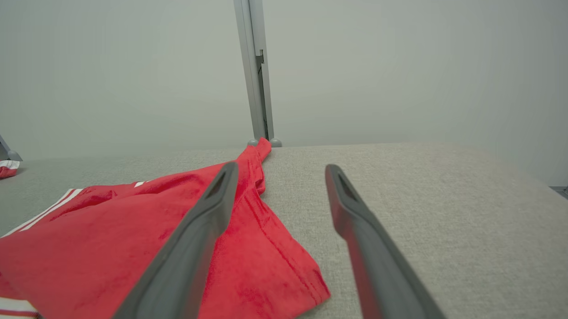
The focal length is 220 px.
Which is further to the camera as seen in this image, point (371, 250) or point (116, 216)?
point (116, 216)

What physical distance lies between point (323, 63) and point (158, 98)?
1.614ft

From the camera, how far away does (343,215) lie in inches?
3.20

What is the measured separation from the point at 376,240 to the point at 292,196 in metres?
0.20

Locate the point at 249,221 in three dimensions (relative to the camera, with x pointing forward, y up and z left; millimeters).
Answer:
(227, -63, 35)

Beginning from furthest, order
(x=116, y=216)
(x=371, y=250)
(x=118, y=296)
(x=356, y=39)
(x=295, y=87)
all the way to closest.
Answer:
(x=295, y=87) → (x=356, y=39) → (x=116, y=216) → (x=118, y=296) → (x=371, y=250)

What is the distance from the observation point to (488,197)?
0.25 meters

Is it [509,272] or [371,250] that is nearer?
[371,250]

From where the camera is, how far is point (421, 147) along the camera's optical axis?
37.4cm

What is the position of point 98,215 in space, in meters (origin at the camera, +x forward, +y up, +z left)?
(0.193, -0.050, 0.167)

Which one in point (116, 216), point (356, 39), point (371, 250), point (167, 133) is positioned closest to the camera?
point (371, 250)

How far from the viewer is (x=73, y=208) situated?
0.791 ft

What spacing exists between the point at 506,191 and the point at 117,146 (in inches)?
38.89

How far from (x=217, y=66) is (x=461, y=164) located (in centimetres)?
58.7

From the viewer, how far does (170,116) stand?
68.4 cm

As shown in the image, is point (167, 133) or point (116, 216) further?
point (167, 133)

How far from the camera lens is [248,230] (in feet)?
0.72

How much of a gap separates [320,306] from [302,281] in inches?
0.94

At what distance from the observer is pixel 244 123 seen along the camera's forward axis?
685 mm

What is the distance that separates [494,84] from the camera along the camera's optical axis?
22.19 inches

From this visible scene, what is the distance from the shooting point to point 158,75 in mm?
622

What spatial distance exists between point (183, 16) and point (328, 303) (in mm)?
667

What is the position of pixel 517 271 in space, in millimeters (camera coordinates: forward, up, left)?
(173, -94, -195)
